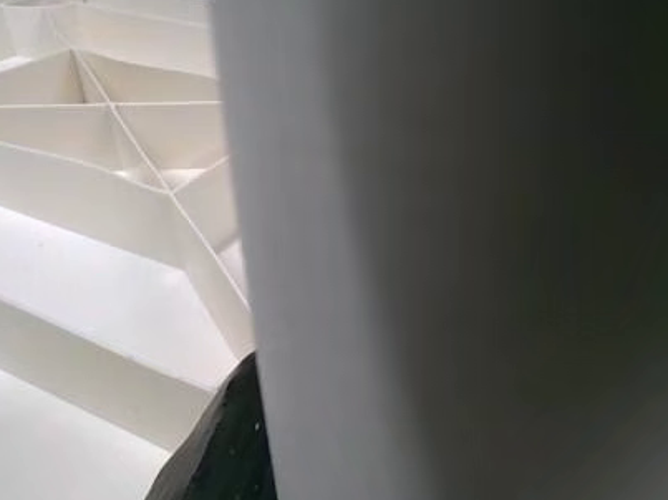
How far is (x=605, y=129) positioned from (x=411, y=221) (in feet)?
0.052

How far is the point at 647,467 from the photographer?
55 millimetres

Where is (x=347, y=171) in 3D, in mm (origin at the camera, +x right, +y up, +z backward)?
(1, 6, -54)

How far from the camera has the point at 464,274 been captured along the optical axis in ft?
0.172

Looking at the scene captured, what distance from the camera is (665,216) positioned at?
0.155 feet

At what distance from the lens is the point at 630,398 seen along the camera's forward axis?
0.174ft

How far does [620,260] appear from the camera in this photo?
0.049 meters

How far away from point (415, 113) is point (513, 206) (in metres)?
0.010

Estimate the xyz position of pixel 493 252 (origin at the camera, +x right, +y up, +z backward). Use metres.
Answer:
(0.012, 0.000, -0.051)

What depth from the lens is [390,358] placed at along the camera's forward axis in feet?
0.188

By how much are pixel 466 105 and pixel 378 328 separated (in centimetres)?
2.0

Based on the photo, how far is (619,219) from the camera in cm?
4.8

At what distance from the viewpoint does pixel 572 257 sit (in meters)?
0.050

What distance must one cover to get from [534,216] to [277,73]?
0.024 meters

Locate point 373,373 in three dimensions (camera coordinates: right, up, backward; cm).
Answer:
(0.4, -1.1, -5.8)

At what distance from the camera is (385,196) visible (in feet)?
0.174
